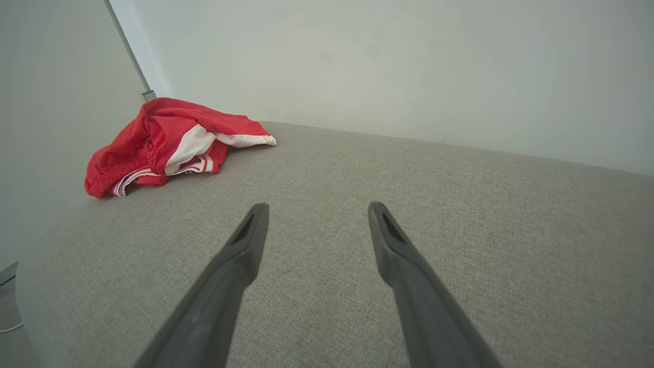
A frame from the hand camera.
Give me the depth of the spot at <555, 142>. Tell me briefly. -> Looks like 41.2 cm.
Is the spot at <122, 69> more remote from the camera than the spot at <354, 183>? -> Yes.
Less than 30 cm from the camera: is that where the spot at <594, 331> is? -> Yes.
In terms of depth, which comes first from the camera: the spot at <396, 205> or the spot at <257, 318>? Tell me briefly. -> The spot at <257, 318> sits closer.
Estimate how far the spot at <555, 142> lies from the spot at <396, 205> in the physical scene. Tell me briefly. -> That's roughly 36.4 cm.
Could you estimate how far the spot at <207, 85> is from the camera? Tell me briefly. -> The spot at <207, 85> sits about 81.1 cm away.
